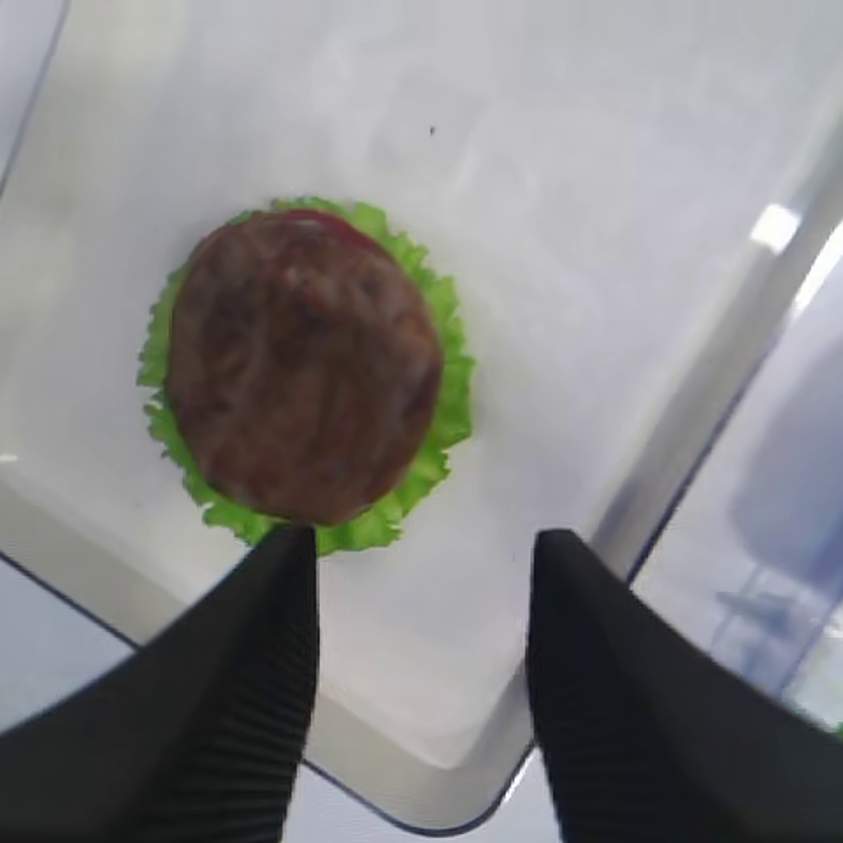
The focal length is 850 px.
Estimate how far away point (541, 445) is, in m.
0.28
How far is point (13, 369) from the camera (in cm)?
33.7
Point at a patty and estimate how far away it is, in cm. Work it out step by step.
Position in the image: (302, 378)
Endpoints: (265, 512), (339, 219)
Size in pixels = √((339 − 265)² + (512 − 219)²) = 302 px
Actual size ≈ 9.5 cm
Depth = focal length × actual size / size in pixels = 850 × 9.5 / 302 = 26.7 cm
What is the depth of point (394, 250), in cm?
27.2
